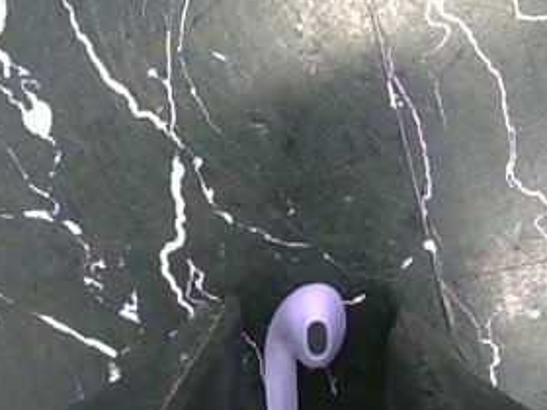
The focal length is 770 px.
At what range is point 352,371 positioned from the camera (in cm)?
15.3

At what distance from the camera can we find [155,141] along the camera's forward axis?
0.493 feet

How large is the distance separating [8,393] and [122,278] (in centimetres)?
3.6

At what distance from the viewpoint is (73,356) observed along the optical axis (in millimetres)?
159

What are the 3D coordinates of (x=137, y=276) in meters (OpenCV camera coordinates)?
(-0.027, 0.014, 0.155)

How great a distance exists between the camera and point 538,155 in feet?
0.466

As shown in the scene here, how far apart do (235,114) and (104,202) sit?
0.103ft

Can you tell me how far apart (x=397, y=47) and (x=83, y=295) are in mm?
79

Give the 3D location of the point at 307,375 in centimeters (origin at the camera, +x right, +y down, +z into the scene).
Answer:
(0.7, 3.5, 15.4)

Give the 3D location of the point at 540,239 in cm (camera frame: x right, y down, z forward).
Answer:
(5.1, 0.7, 14.5)

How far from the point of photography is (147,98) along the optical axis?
149 millimetres

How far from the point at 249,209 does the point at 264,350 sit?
2.8 centimetres

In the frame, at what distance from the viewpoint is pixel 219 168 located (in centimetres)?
15.0

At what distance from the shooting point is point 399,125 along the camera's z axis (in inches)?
5.68

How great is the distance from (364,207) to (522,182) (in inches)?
1.20

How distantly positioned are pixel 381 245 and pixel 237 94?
0.040 m

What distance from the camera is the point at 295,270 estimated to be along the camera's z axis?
15.1cm

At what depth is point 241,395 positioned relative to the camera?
155mm
